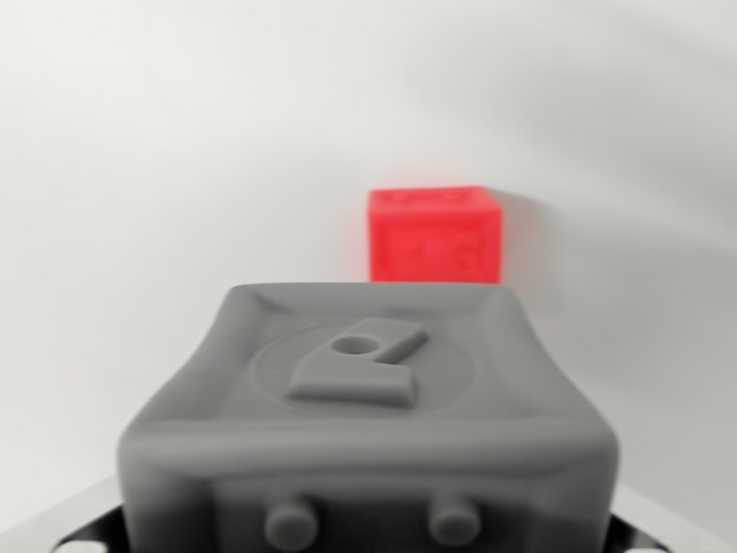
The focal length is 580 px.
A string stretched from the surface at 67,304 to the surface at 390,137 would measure 18.2 cm.
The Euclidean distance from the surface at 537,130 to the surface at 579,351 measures 11.5 cm.
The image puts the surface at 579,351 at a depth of 30.3 cm.
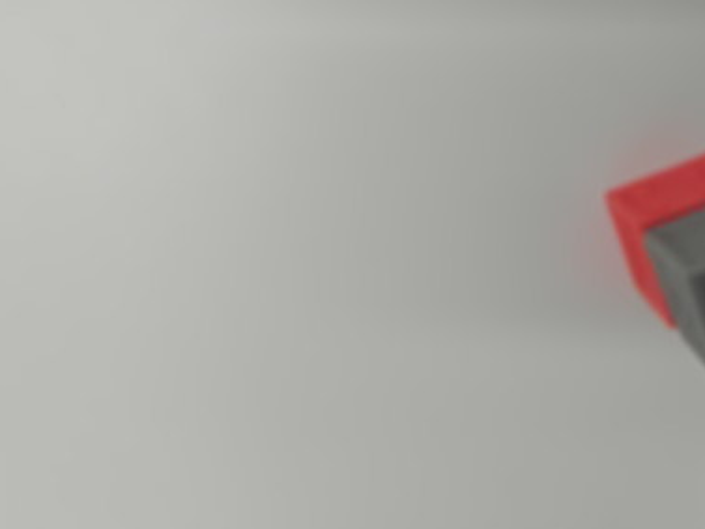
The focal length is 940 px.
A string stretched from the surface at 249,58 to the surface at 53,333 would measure 17.0 cm.
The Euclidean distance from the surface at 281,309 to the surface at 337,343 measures 3.3 cm.
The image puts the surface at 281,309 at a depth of 47.4 cm.
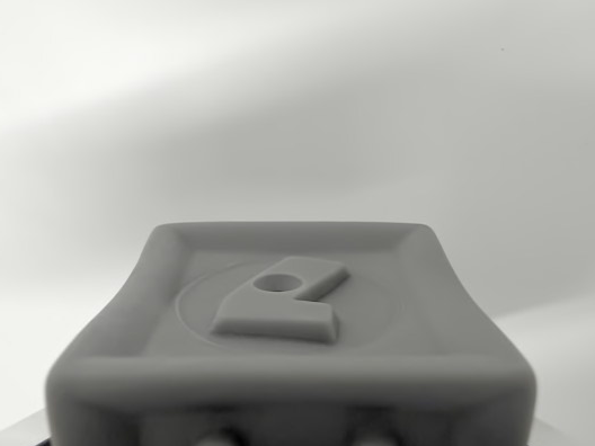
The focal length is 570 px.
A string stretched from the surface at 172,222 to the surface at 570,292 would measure 10.9 cm.
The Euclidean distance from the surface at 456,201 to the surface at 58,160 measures 10.4 cm.
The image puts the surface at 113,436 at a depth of 6.9 cm.
